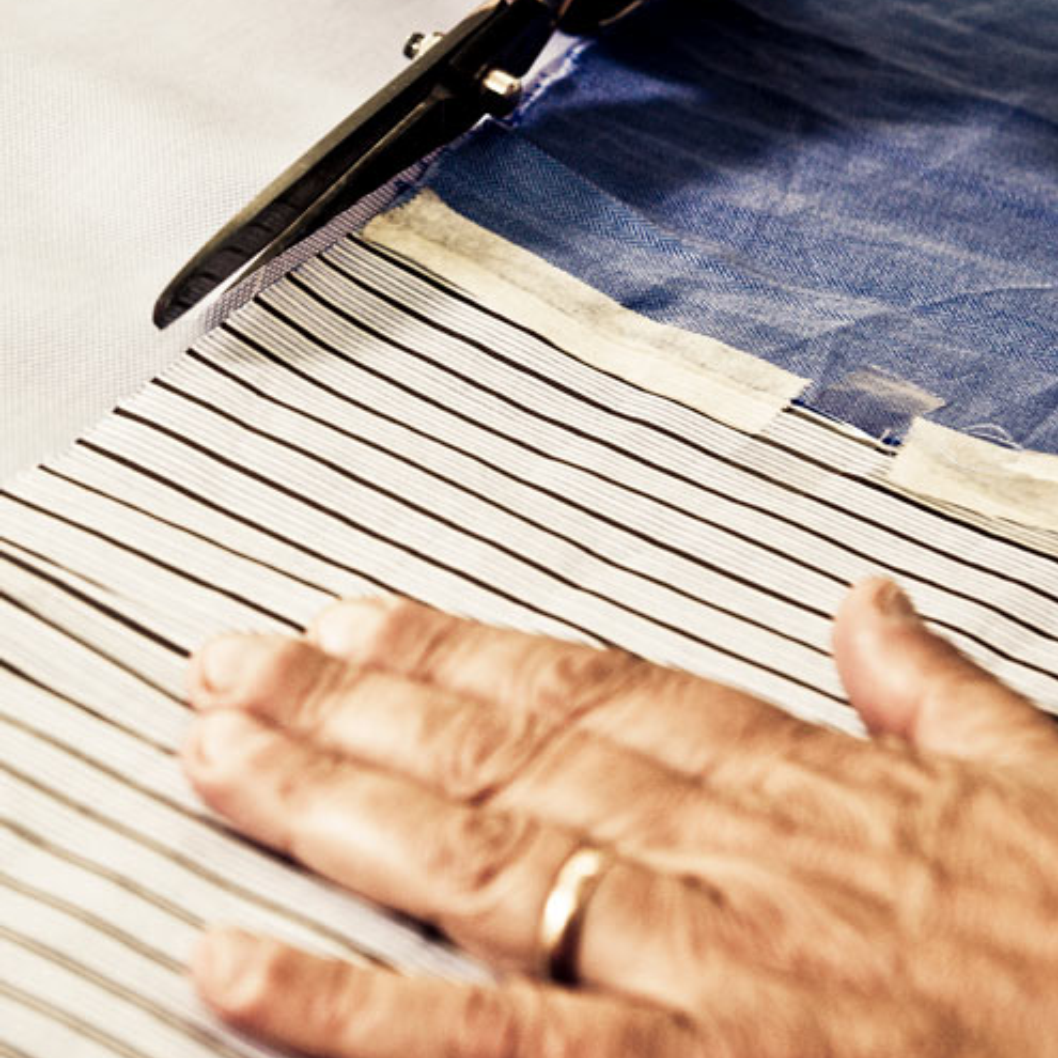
In the depth comparison of the scissors and the gold wedding ring, the closer one is the gold wedding ring.
The object referred to as the masking tape strip at (586, 319) is roughly 9 cm long.
The span of the gold wedding ring along its longest direction is 2 cm.
